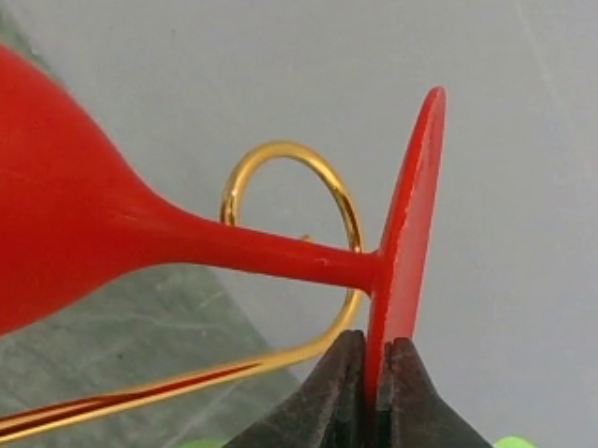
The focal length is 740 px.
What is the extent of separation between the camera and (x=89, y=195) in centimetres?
14.8

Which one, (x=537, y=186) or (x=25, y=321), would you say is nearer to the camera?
(x=25, y=321)

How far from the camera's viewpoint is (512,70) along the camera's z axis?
1.195 feet

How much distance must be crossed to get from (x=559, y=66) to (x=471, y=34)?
47 mm

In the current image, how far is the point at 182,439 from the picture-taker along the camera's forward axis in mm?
511

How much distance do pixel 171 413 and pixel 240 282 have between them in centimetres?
10.9

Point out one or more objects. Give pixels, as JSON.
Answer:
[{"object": "gold wire rack", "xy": [289, 180]}]

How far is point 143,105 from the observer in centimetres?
49.1

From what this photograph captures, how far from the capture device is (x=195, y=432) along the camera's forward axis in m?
0.519

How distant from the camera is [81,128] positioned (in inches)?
6.16

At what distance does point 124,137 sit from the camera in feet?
1.699

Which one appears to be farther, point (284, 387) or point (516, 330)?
point (284, 387)

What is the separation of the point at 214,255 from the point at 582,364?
0.376 metres

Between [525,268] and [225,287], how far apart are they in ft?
0.772

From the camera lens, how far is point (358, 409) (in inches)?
4.07

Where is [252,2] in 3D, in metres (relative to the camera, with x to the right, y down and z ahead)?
(-0.024, -0.119, 0.411)

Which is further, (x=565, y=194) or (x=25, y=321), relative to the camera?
(x=565, y=194)

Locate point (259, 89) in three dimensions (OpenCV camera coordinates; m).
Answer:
(-0.022, -0.078, 0.443)
